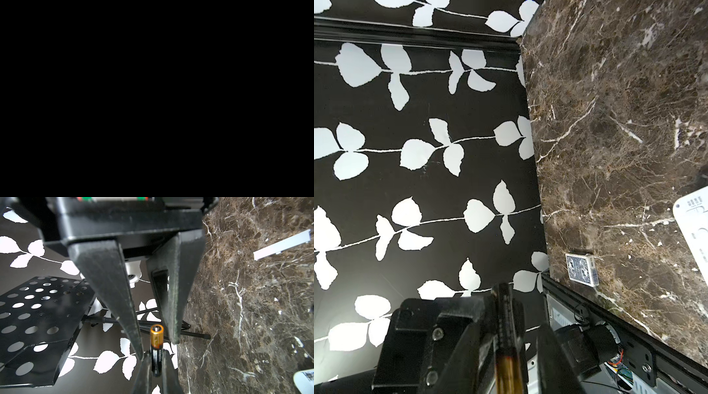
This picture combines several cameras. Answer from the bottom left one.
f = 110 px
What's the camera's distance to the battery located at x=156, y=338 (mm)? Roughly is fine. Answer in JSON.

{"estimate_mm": 81}

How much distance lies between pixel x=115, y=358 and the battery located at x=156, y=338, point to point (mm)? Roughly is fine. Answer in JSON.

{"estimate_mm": 528}

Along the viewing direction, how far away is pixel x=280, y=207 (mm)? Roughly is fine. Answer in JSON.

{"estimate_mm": 274}

